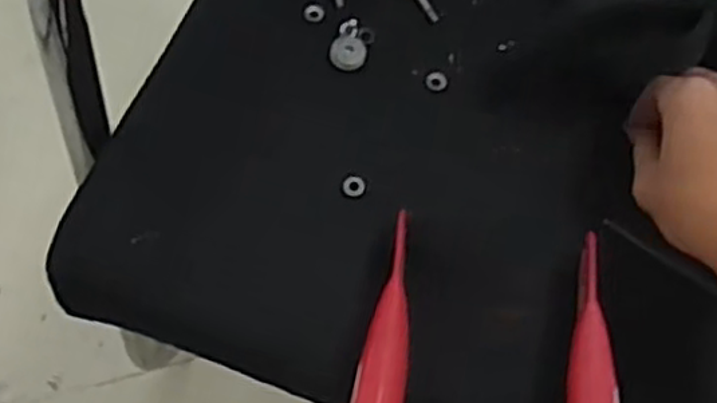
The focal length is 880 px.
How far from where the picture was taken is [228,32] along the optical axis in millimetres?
538

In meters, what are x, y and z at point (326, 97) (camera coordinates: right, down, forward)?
(-0.019, -0.063, 0.525)

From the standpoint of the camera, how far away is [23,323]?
934 millimetres

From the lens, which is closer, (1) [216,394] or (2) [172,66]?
(2) [172,66]

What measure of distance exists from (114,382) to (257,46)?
1.689ft

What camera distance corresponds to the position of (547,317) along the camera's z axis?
465 mm

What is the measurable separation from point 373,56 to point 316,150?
7.5cm

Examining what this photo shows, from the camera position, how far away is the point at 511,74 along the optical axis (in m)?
0.536

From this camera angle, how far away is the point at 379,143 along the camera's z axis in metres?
0.513

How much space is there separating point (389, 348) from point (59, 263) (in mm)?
196

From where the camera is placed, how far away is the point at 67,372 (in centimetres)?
91.8

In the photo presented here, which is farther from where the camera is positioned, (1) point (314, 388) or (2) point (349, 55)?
(2) point (349, 55)

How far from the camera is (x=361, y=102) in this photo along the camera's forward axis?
0.526 meters

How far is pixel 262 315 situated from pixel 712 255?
0.234 m

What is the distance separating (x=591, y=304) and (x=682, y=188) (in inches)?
2.80

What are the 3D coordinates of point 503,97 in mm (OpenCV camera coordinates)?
(87, -63, 526)

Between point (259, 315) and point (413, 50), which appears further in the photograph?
point (413, 50)

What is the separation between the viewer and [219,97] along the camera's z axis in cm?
51.6

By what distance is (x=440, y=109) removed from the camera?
0.525 meters

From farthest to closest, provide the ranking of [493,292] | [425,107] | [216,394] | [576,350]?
1. [216,394]
2. [425,107]
3. [493,292]
4. [576,350]

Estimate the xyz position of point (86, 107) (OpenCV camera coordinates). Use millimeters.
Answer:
(-156, -54, 503)

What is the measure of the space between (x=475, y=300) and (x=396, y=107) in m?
0.125

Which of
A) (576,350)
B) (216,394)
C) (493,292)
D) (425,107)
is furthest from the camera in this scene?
(216,394)
